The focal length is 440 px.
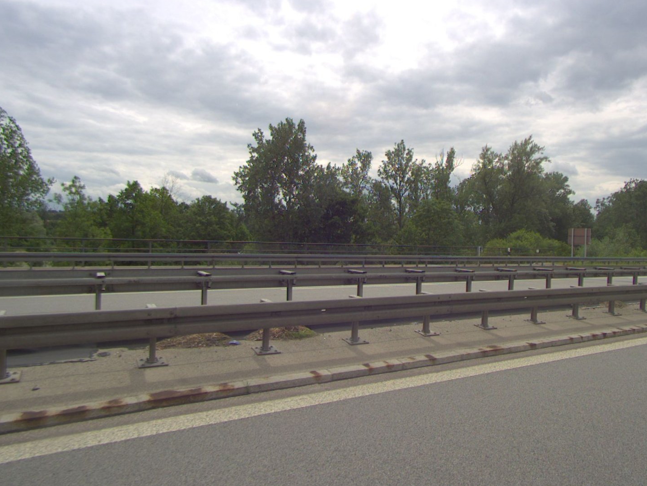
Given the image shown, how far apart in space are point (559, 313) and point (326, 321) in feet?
18.7

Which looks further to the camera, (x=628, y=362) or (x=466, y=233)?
(x=466, y=233)

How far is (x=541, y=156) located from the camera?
7145 centimetres

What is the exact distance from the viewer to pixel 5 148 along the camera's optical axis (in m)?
44.1

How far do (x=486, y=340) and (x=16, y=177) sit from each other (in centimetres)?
5015

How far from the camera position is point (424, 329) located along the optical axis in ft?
22.7

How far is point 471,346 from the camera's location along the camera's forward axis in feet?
20.8

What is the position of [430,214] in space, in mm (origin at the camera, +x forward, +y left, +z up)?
(61395, -14892, 3895)

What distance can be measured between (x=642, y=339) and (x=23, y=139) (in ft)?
174

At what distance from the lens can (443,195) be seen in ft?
234

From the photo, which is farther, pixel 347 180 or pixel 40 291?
pixel 347 180

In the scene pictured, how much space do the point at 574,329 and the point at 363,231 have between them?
5229cm

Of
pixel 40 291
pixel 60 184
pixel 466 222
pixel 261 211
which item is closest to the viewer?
pixel 40 291

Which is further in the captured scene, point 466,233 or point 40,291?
point 466,233

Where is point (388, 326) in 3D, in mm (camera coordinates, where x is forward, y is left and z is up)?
(7025, -1047, -1272)

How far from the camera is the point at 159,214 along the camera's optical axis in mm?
70920

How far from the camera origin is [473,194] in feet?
232

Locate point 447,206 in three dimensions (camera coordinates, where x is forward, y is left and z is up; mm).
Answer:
(58458, -16498, 4622)

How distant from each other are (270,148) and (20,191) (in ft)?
82.6

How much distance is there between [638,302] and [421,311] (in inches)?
278

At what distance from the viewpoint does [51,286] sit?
5.88 m

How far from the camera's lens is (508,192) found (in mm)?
68580

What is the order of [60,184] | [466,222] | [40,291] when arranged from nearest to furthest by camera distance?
[40,291] < [60,184] < [466,222]
